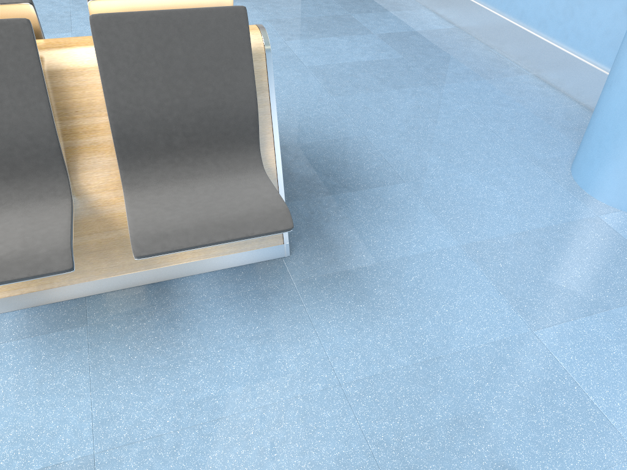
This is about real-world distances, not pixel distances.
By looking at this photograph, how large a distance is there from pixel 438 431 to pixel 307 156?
5.20ft

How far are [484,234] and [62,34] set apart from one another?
11.0 ft

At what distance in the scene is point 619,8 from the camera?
10.2 feet

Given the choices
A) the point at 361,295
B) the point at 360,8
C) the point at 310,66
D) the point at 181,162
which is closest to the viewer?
the point at 181,162

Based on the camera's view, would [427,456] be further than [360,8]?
No

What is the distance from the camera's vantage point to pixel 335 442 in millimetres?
1565

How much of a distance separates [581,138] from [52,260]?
9.22 feet

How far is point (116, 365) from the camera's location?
173cm

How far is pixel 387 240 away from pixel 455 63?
7.01 feet

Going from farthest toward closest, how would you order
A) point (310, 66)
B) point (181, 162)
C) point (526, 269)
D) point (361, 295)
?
point (310, 66)
point (526, 269)
point (361, 295)
point (181, 162)

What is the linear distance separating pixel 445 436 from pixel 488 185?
143 cm

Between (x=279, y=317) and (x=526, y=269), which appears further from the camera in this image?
(x=526, y=269)

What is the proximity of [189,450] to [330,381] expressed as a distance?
471 mm

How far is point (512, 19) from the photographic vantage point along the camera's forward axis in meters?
3.92

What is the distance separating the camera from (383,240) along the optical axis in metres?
2.29

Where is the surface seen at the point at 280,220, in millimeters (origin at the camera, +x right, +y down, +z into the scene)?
(-103, -45, 1711)

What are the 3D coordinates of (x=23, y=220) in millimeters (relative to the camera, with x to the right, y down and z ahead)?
(-889, -46, 1666)

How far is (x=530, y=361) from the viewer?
5.98 feet

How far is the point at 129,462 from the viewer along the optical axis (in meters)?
1.49

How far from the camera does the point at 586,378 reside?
1782 mm

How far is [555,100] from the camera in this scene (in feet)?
11.4

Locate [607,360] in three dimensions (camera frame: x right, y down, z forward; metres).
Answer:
(1.00, 0.43, 1.85)
